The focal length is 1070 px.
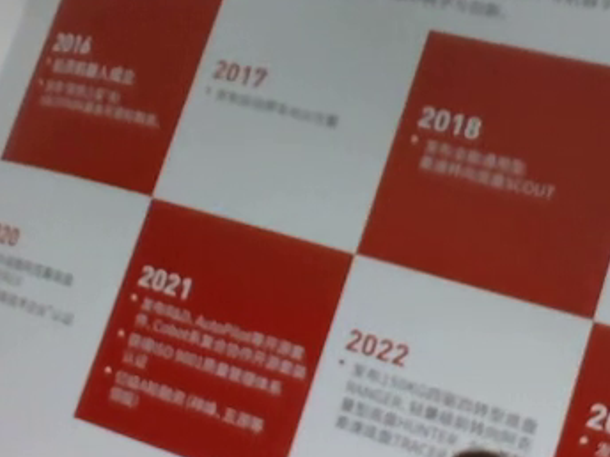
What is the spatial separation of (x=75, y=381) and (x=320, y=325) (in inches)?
1.88

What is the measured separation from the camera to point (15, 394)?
0.665 feet

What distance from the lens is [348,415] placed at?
183 mm

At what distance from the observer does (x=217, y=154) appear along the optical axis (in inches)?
7.93

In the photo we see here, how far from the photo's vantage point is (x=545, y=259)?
0.594 ft

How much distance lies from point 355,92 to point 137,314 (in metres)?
0.057

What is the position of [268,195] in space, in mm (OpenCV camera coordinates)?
(-7, -6, 196)

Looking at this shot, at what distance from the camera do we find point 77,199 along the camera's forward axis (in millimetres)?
210

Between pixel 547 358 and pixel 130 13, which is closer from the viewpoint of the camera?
pixel 547 358

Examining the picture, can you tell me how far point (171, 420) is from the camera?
190 millimetres

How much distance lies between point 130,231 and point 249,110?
3.2 cm

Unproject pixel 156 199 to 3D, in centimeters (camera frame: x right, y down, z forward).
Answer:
(-2.8, -0.6, 20.3)

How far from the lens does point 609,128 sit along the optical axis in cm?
18.4

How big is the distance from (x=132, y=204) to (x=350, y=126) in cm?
4.4

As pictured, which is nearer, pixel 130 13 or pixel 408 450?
pixel 408 450

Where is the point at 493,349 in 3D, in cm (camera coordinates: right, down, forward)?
(3.1, 2.0, 18.0)

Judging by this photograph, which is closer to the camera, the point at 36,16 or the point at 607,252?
the point at 607,252

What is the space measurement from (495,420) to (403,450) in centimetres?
1.6

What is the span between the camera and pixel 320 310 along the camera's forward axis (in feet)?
0.618

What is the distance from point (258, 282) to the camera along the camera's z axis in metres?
0.192
